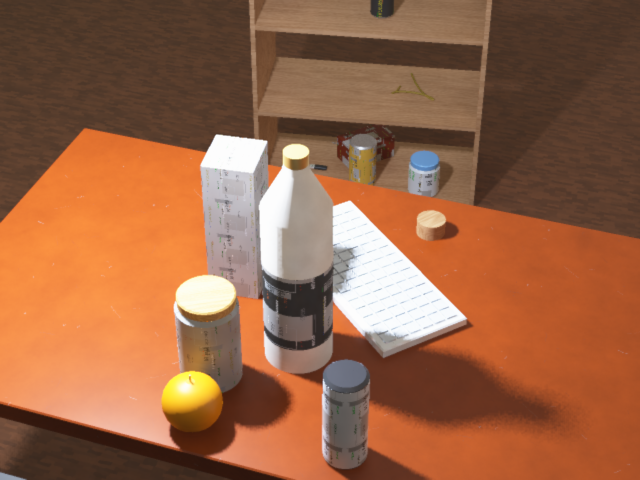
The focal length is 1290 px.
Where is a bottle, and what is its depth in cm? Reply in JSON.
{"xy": [297, 267], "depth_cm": 152.8}
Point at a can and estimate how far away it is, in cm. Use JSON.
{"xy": [345, 414], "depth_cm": 144.8}
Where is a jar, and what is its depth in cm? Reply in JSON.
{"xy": [209, 330], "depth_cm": 153.2}
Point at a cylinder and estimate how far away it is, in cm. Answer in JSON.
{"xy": [431, 225], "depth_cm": 183.9}
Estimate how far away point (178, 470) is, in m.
2.444
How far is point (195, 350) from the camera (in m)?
1.555
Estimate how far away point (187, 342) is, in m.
1.553
